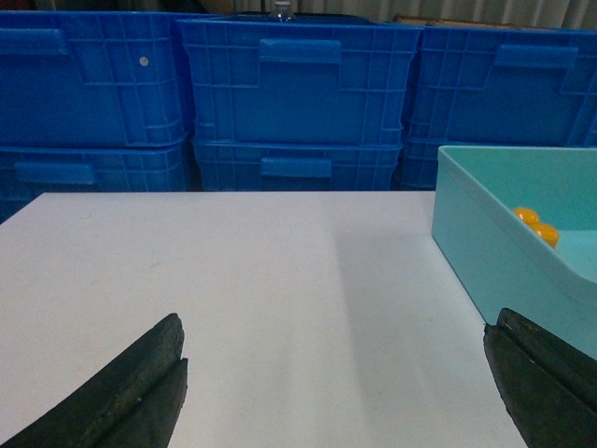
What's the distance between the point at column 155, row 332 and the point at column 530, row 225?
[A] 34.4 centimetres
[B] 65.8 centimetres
[A]
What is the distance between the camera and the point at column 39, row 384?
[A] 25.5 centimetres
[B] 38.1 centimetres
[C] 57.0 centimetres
[A]
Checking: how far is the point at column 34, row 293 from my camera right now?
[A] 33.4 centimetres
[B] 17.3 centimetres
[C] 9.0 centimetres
[A]
